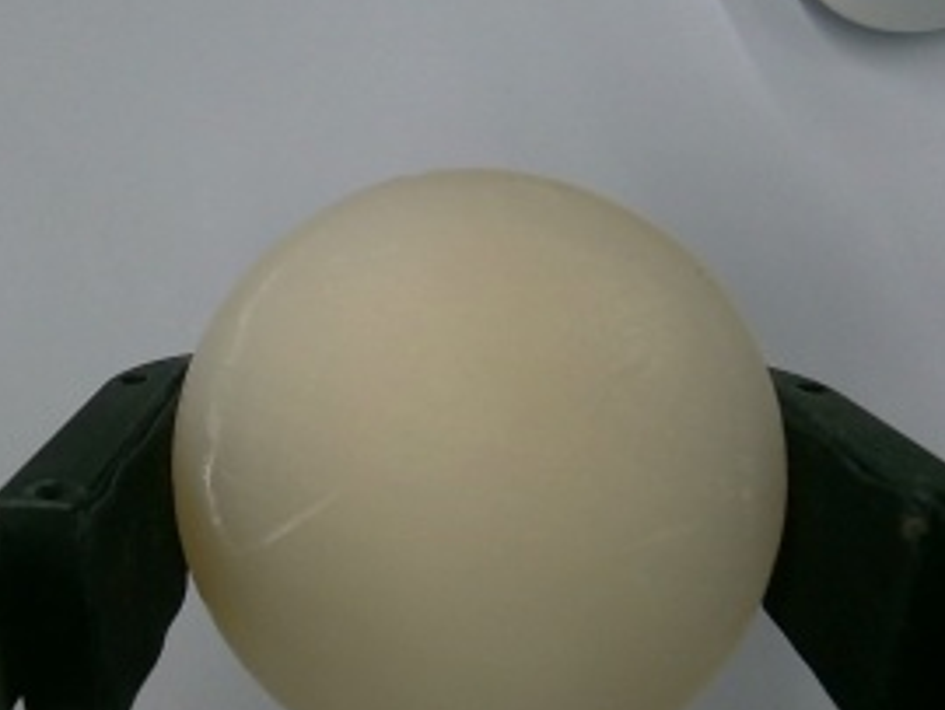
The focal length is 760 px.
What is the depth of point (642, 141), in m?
0.16
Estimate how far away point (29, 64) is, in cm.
18.3
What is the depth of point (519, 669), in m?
0.07
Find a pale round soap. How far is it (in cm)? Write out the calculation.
Pixel: (481, 477)
Opposite edges: (176, 468), (782, 468)
Size in the image = 782 - 176 = 606 px
Real size: about 6.2 cm
Distance = focal length * real size / size in the image = 760 * 6.2 / 606 = 7.8 cm
